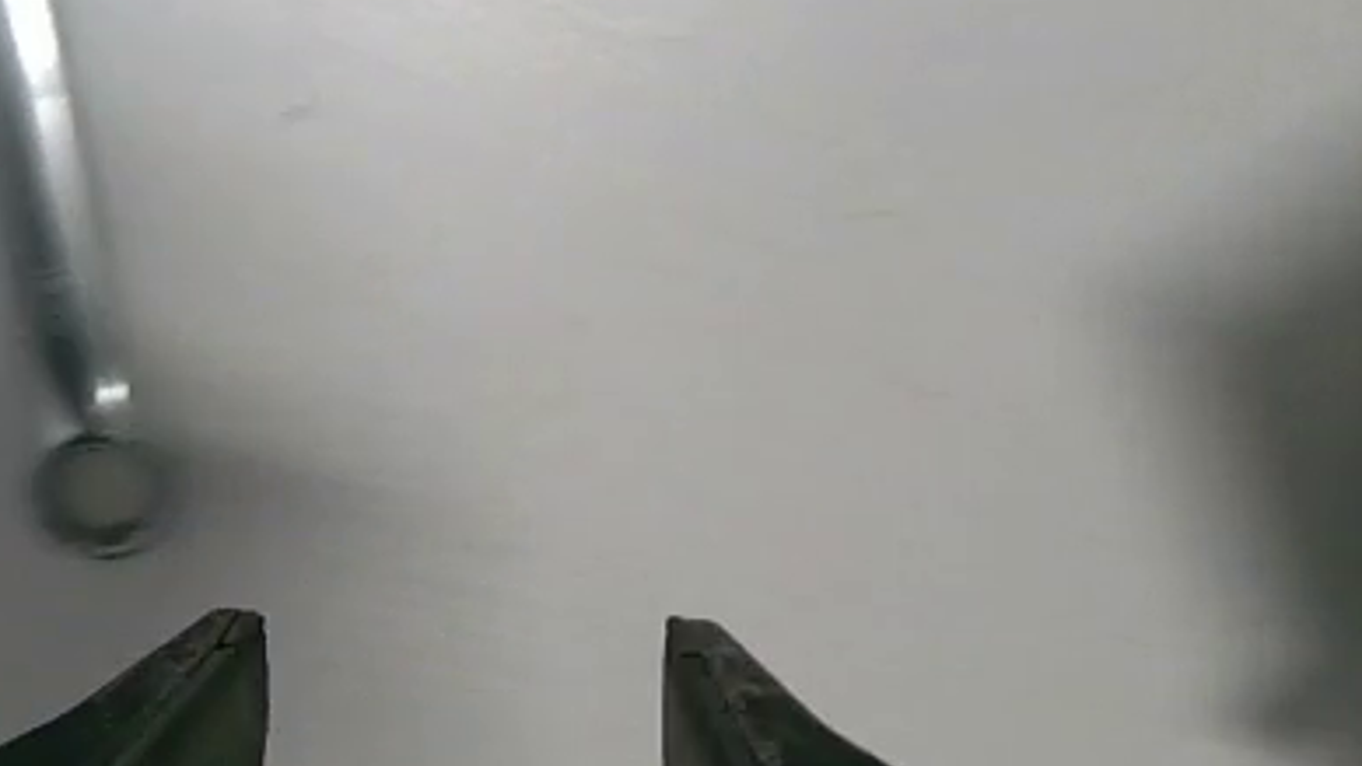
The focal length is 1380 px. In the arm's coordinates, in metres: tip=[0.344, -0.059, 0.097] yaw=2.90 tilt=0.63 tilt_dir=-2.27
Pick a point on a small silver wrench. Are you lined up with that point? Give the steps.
Small silver wrench: pixel (96, 484)
Going straight down, the gripper lands at: (323, 433)
Error right in the picture: about -0.037 m
Error up in the picture: about -0.005 m
Picture right, in the arm's axes = (cos(yaw), sin(yaw)) = (cos(2.90), sin(2.90)) = (-0.971, 0.239)
Picture up, in the arm's axes = (-sin(yaw), cos(yaw)) = (-0.239, -0.971)
Move = error right * picture right + error up * picture up = -0.037 * (-0.971, 0.239) + (-0.005) * (-0.239, -0.971) = (0.037, -0.004) m
Target = tip + move = (0.344, -0.059) + (0.037, -0.004) = (0.381, -0.063) m
Distance to move = sqrt(0.037^2 + (-0.004)^2) = 0.037 m
Lined up (within 0.02 m)? 0.037 >= 0.02, so no
